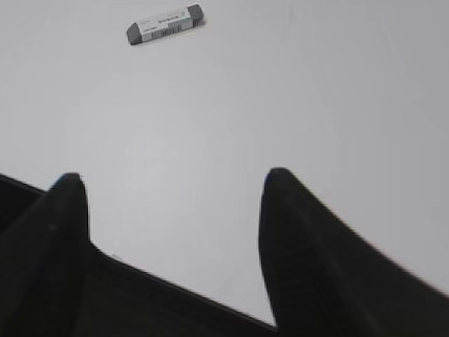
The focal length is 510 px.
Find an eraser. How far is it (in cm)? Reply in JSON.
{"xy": [185, 18], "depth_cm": 41.8}
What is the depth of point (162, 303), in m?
1.017
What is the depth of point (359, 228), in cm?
33.3
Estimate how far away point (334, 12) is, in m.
0.425
